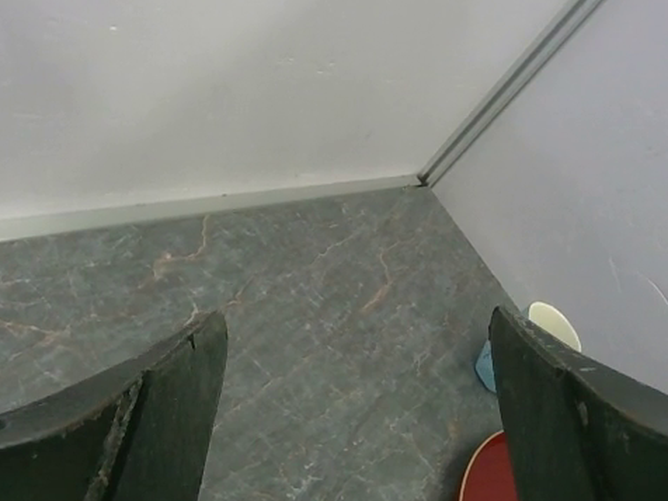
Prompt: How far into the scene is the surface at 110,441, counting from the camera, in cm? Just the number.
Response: 8.6

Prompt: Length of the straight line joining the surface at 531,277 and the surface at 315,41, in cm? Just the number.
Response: 51.7

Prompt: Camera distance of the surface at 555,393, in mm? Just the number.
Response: 94

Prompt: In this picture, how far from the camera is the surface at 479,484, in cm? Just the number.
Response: 57.5

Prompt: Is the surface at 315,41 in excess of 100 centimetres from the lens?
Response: nope

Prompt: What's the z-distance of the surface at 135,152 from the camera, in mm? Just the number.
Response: 531

